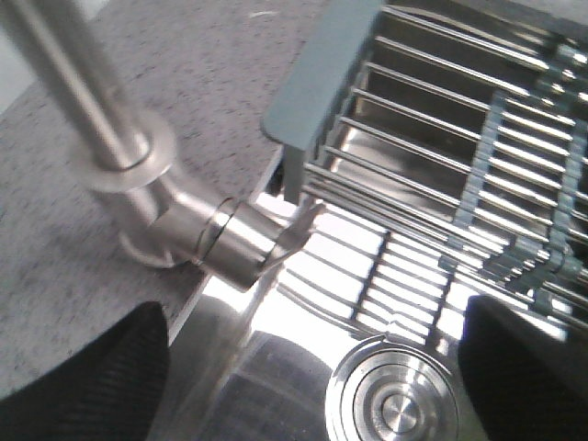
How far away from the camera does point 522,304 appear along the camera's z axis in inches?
14.13

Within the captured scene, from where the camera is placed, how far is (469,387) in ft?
0.353

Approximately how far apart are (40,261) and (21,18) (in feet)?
0.551

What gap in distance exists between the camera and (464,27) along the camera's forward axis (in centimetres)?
37.9

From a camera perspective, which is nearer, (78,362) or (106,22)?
(78,362)

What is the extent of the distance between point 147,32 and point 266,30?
9.0cm

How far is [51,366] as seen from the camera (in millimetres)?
242

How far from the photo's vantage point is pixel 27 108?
1.007 feet

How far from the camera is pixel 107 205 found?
0.681 ft

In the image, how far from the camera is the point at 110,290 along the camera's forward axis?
0.856 ft

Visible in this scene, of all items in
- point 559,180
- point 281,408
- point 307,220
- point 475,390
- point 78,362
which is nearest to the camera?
point 78,362

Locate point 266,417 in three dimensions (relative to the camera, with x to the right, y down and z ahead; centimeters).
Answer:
(-1.5, 18.3, 38.9)

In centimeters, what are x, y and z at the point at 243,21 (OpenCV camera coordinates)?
(-3.2, -14.1, 35.2)

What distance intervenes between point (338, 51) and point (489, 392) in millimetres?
224

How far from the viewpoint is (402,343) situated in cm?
43.5

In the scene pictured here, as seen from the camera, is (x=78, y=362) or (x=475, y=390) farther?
(x=475, y=390)

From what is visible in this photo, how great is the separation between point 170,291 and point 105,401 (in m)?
0.184

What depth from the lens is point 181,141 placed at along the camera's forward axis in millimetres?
299

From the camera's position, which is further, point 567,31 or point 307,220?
point 567,31

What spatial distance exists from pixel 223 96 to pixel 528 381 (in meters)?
0.273

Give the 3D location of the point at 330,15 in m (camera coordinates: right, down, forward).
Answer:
(0.029, -0.122, 0.293)

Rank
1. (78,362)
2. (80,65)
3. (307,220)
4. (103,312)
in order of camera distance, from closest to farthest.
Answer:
(78,362)
(80,65)
(307,220)
(103,312)

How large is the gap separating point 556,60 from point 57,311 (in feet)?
1.288
